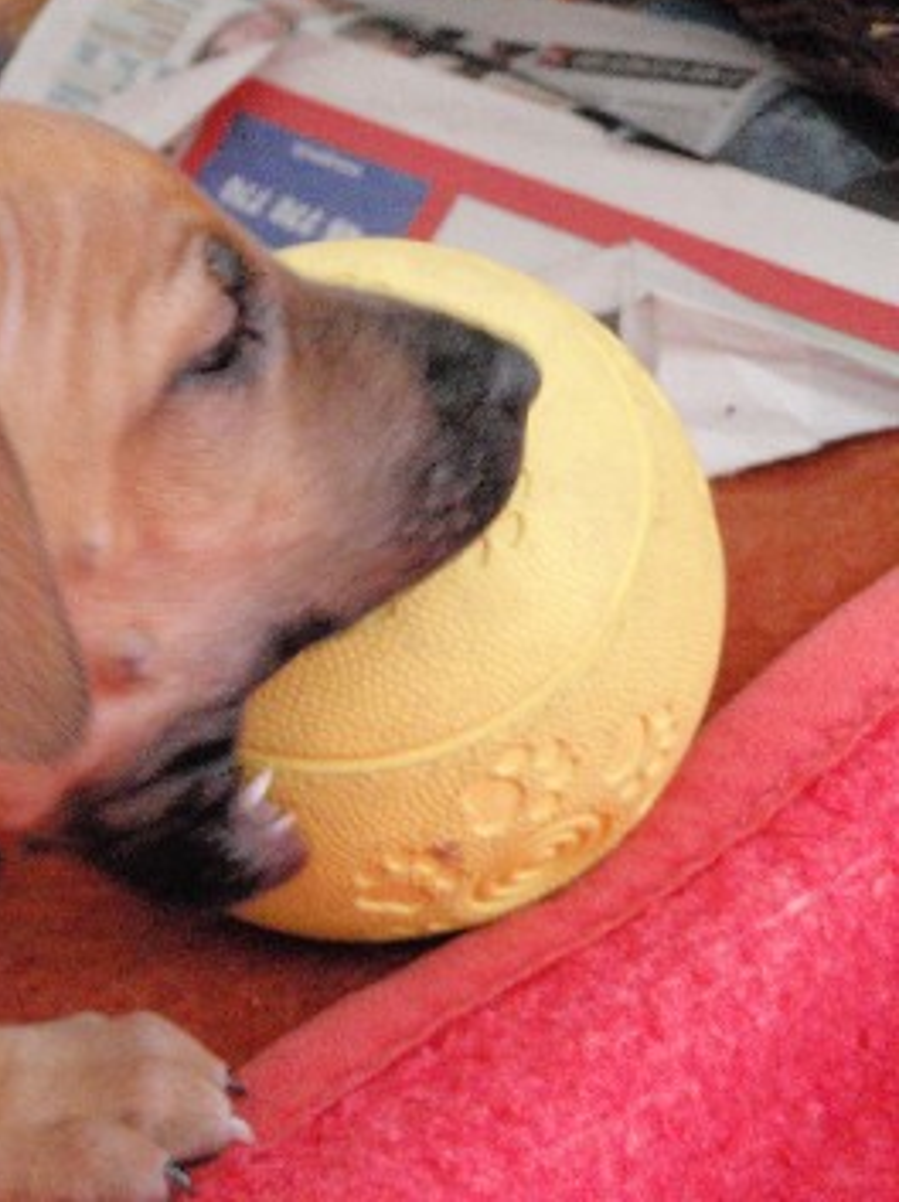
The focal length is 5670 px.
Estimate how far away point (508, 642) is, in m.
0.911
